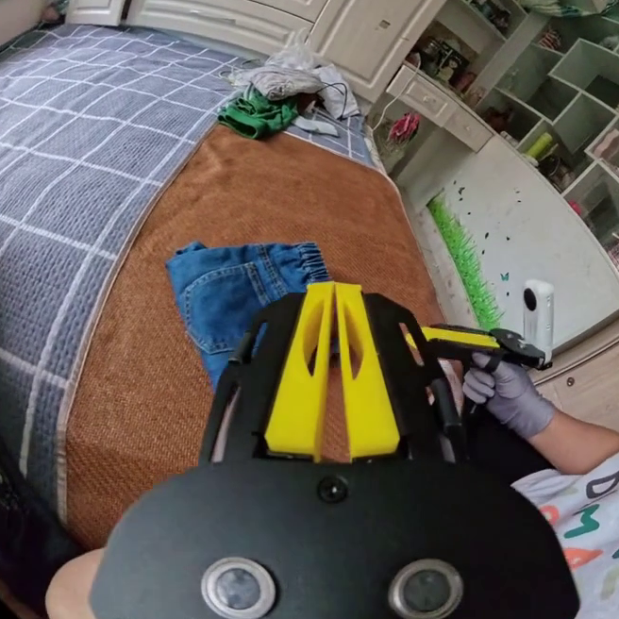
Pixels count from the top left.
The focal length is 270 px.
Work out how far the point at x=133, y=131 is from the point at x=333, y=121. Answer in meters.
1.267 m
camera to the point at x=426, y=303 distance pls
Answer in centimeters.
87.7 cm
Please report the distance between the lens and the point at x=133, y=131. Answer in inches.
28.7 in
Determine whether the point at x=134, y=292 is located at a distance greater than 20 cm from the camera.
Yes
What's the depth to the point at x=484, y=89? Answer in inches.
78.6 in
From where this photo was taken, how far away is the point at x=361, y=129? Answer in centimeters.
162.0 cm
